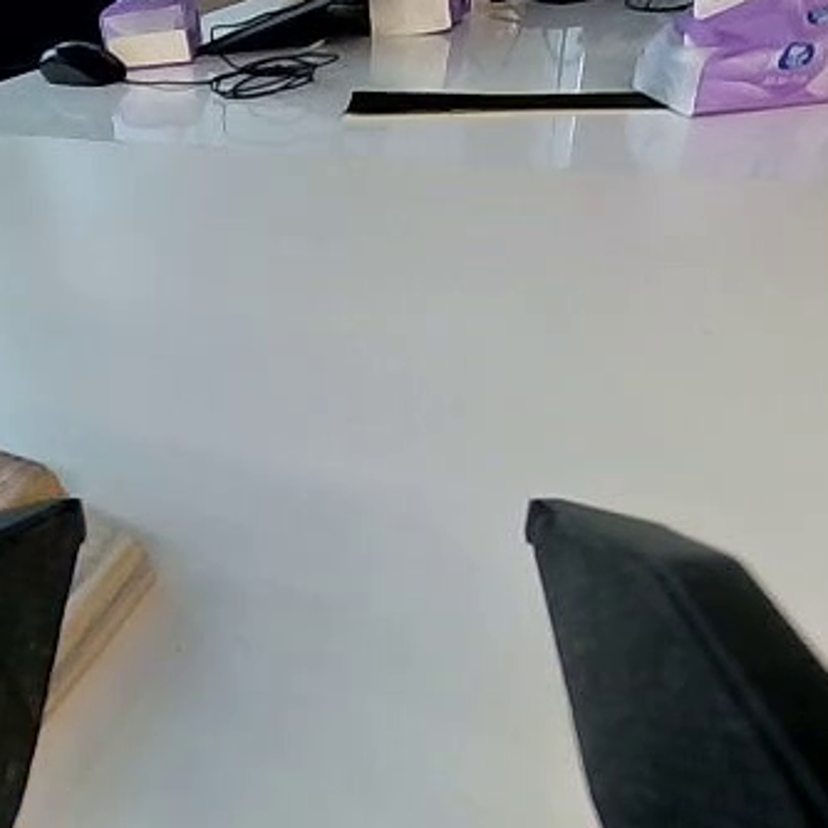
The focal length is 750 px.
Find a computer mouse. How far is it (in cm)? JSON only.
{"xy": [80, 63], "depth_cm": 79.8}
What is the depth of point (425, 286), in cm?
36.2
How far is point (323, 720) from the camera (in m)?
0.179
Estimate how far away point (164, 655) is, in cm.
19.9
